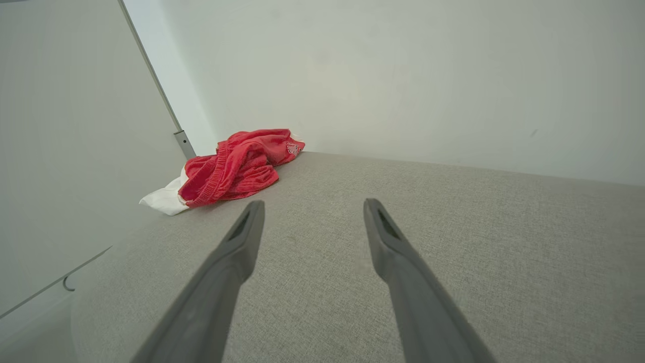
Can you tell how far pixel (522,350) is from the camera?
15.0 cm
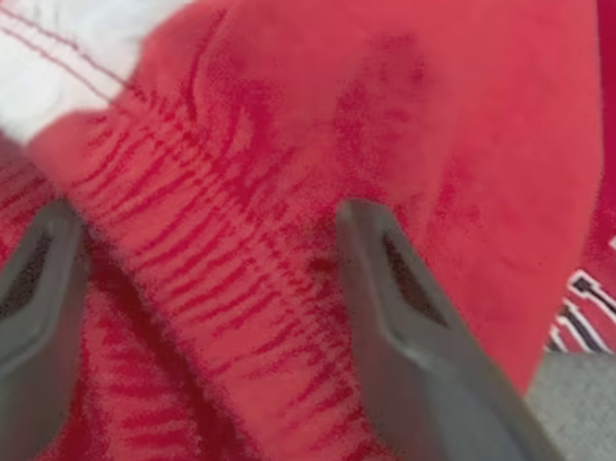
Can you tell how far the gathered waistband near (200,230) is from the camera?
10.2 cm
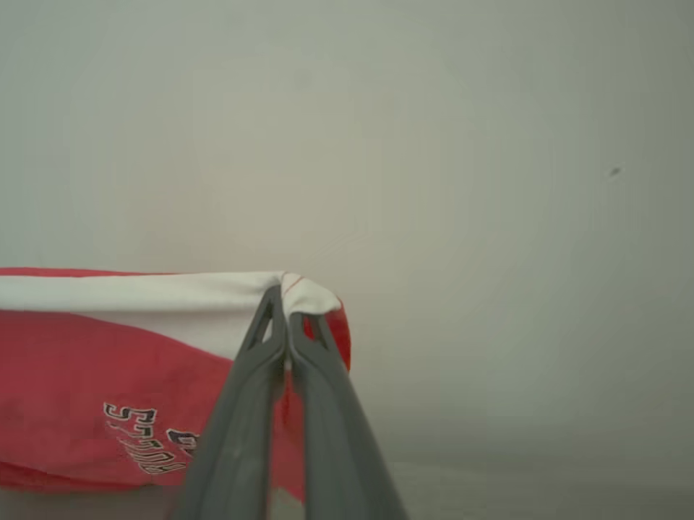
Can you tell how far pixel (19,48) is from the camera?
37.5 cm
